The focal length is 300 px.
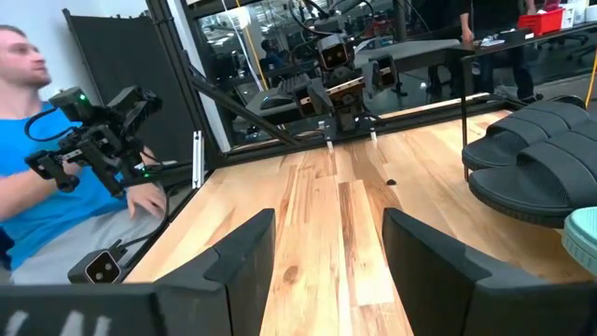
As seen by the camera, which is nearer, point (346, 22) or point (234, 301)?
point (234, 301)

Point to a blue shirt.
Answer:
(86,196)

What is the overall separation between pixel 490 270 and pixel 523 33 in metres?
2.71

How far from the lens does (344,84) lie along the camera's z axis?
56.4 cm

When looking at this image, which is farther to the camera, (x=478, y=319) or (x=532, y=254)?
(x=532, y=254)

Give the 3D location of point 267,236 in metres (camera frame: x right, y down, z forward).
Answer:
(-0.011, 0.020, 0.089)

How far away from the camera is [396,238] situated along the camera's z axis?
93 millimetres

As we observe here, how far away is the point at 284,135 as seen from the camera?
29.76 inches

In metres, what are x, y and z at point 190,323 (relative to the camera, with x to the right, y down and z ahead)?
(-0.017, 0.023, 0.044)

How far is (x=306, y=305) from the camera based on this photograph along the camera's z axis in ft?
1.01

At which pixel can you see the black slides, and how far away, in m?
[535,177], 0.293 m

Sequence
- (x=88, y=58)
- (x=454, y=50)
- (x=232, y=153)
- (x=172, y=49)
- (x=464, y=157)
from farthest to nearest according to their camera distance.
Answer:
(x=88, y=58) → (x=454, y=50) → (x=232, y=153) → (x=172, y=49) → (x=464, y=157)

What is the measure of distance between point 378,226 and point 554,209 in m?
0.19

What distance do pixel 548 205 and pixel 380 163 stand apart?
33.7 centimetres

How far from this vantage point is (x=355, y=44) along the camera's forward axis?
56.7 cm

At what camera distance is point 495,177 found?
0.32 meters

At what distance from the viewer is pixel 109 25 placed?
107.56 inches

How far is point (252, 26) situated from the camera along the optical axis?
10.686ft

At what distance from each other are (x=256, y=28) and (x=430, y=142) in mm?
3102
